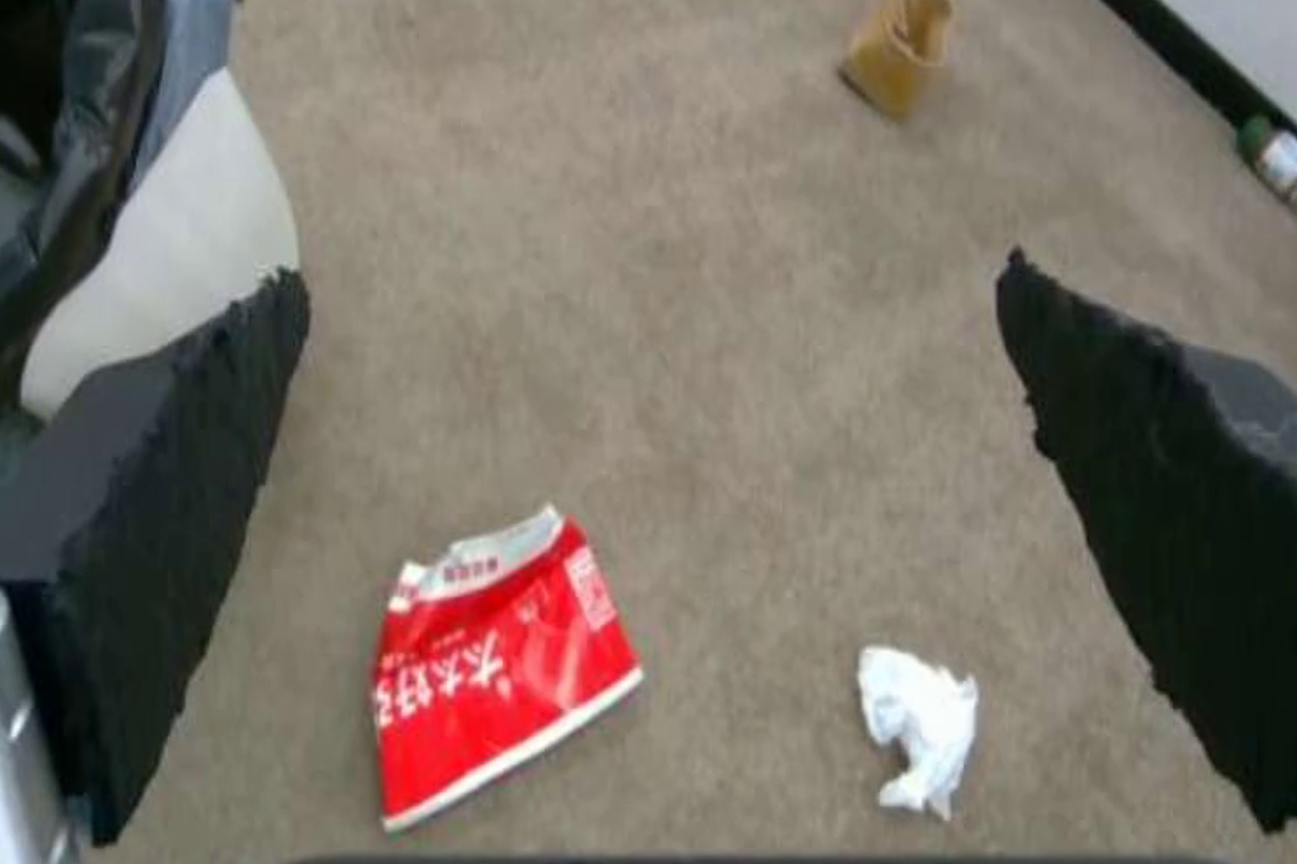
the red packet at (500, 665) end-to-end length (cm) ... 15
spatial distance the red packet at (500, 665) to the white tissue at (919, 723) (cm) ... 27
